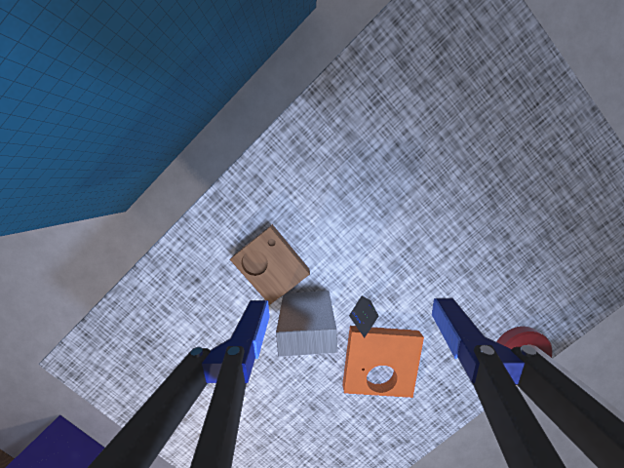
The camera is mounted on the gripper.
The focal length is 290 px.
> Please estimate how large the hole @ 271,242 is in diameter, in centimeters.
1.2
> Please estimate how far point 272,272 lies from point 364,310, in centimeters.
15.8
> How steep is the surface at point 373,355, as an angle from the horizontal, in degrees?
0
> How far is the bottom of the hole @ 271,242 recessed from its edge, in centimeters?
0.8
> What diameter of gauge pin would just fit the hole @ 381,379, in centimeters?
5.3
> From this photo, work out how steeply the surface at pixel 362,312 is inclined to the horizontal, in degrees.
72
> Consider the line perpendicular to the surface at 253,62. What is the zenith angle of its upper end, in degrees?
90
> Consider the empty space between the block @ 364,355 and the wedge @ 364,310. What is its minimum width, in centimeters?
1.0
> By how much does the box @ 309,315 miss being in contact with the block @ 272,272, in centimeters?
0.6
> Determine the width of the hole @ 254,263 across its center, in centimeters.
4.0
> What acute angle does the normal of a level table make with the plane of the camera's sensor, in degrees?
78
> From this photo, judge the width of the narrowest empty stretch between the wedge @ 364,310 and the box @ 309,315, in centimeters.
3.4
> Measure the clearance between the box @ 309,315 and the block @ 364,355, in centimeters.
4.5
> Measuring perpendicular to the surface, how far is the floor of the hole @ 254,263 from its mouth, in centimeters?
1.0
